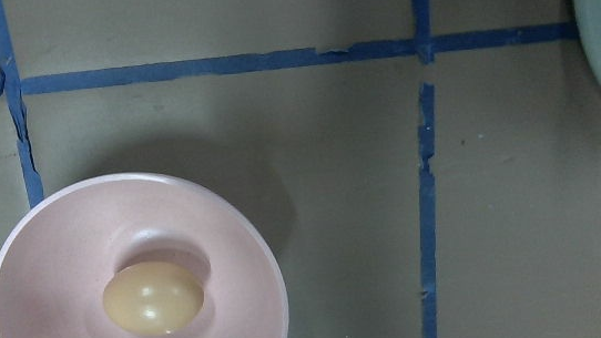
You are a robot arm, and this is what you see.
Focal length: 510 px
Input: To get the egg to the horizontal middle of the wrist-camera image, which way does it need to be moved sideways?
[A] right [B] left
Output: [A] right
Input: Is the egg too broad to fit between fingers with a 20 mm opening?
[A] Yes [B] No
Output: [A] Yes
